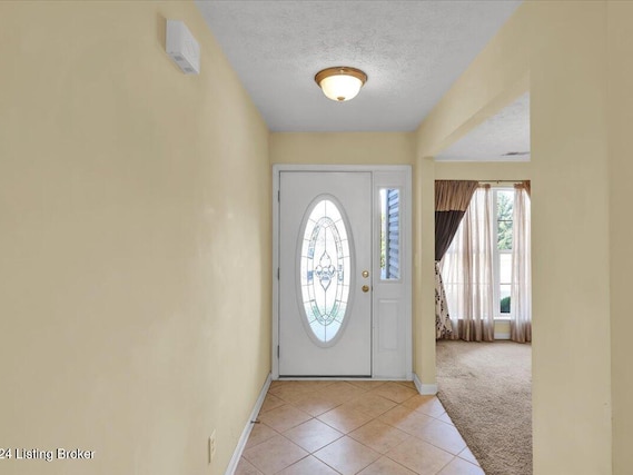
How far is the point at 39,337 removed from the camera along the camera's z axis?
2.53ft

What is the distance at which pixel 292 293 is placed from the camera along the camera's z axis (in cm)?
379

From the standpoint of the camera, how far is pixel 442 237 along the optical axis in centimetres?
513

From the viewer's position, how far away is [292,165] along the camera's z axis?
3.76m

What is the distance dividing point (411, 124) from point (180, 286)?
276 cm

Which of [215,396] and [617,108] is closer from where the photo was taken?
[617,108]

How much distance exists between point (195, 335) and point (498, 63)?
79.7 inches

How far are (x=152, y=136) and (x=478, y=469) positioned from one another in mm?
2641

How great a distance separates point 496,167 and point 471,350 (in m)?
2.55

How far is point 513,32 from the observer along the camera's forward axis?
1691mm

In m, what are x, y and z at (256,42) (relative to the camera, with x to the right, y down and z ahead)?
(-0.33, -1.07, 2.01)

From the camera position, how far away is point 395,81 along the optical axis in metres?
2.51

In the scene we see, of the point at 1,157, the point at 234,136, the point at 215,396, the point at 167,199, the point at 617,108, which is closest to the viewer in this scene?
the point at 1,157

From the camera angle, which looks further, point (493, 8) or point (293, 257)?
point (293, 257)

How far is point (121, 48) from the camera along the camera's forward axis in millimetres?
1067

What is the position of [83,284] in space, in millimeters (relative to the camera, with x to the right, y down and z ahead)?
(-571, 115, 908)

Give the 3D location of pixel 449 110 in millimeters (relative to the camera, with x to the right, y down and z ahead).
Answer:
(973, -922, 2614)

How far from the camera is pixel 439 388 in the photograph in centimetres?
353

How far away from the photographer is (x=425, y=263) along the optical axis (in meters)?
3.44

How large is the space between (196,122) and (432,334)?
112 inches

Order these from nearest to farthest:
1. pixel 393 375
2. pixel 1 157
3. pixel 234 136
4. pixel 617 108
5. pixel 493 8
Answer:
1. pixel 1 157
2. pixel 617 108
3. pixel 493 8
4. pixel 234 136
5. pixel 393 375

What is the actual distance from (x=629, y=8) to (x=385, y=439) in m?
2.71

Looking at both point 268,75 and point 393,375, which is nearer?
point 268,75
